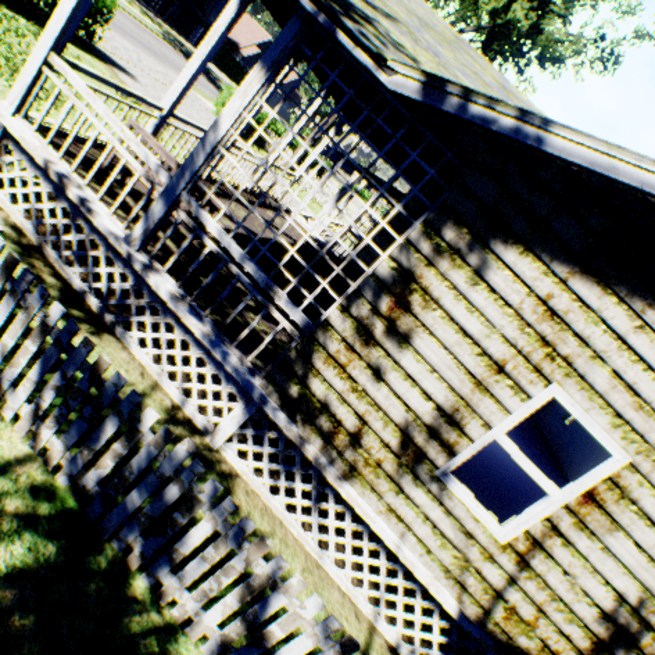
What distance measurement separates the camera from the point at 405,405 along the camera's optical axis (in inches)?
196

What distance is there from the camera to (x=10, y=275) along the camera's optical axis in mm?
3635

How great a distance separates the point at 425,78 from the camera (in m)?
3.83

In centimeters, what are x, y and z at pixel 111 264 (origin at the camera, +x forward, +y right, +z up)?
(698, -345, 101)

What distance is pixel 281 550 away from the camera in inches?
210

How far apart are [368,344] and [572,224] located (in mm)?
2316

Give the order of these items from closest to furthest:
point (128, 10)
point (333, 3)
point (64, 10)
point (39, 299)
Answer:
point (39, 299) → point (333, 3) → point (64, 10) → point (128, 10)

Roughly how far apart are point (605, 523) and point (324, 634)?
3141 mm

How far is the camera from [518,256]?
4.45m

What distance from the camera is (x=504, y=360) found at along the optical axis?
4.64 m

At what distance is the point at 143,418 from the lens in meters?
3.52

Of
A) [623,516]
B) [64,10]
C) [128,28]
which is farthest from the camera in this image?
[128,28]

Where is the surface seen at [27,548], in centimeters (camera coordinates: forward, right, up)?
(338, -232, -171)

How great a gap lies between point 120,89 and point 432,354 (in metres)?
6.17

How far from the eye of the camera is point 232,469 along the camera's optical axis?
569cm

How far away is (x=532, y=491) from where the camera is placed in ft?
39.0

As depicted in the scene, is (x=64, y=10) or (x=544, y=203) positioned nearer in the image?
(x=544, y=203)

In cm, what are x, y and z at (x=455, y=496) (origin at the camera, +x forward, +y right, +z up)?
(500, 142, -187)

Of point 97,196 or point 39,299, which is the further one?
point 97,196

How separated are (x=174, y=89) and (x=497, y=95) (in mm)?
5386

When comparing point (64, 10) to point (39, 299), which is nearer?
point (39, 299)

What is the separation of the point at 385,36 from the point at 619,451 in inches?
190

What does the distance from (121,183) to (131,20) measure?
102 feet
